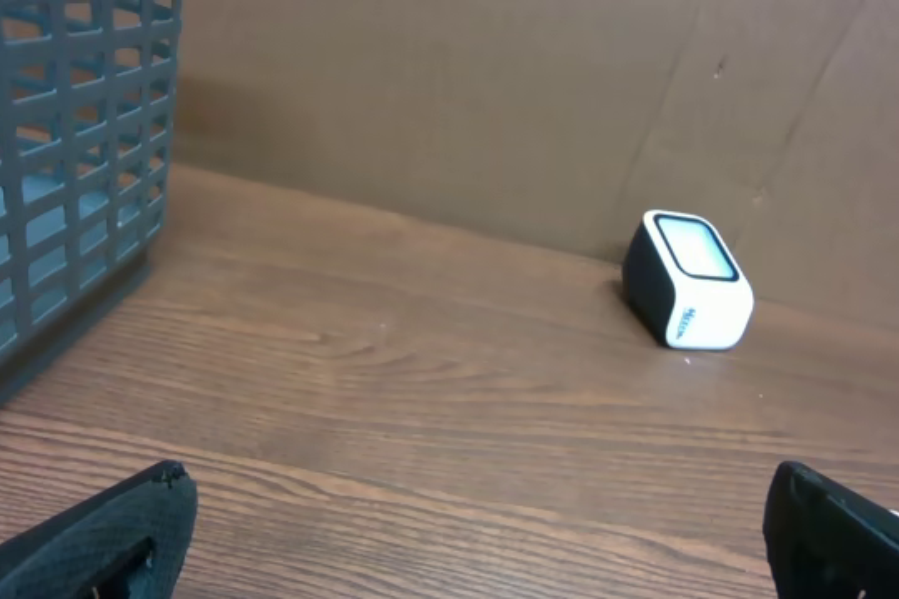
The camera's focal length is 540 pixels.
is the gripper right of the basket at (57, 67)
Yep
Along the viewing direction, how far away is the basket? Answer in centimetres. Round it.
Roughly 23 cm
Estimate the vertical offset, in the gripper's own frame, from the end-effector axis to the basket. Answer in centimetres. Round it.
6 cm up
